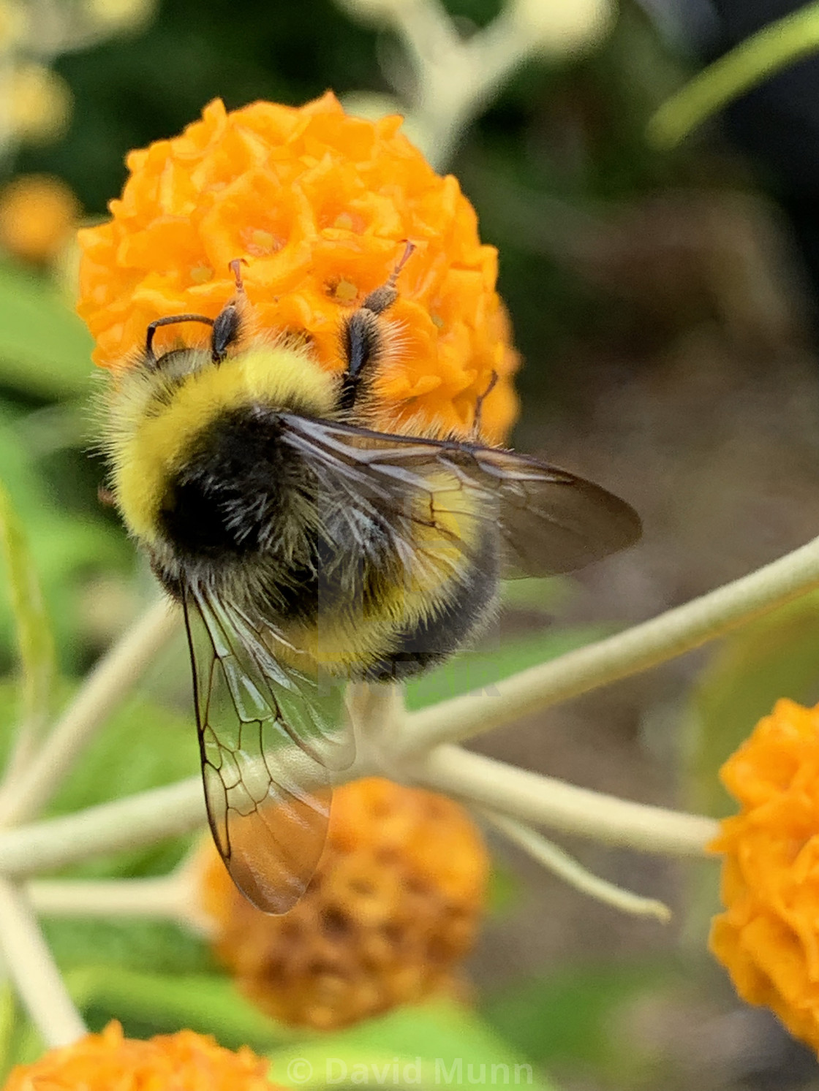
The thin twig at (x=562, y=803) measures 0.2 centimetres across.
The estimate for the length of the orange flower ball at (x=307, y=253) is 1.7 centimetres.
